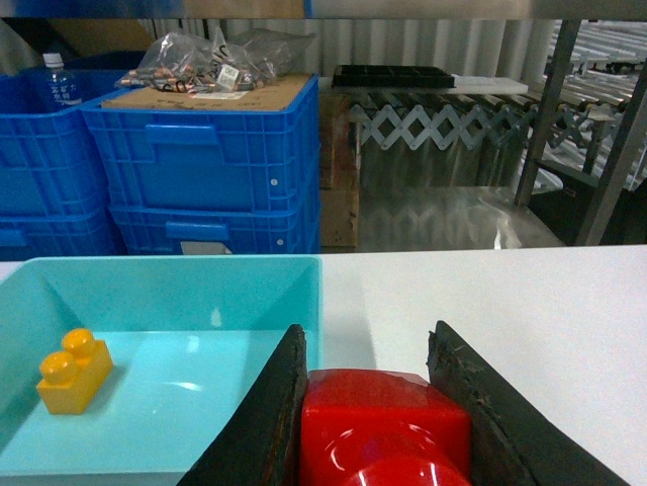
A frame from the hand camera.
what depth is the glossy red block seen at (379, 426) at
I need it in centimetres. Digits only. 7.1
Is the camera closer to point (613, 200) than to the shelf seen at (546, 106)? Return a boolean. True
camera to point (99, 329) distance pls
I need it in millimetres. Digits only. 475
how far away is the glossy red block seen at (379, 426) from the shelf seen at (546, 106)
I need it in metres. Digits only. 1.422
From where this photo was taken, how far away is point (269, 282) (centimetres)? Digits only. 45.0
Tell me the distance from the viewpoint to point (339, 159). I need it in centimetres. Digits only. 111.3
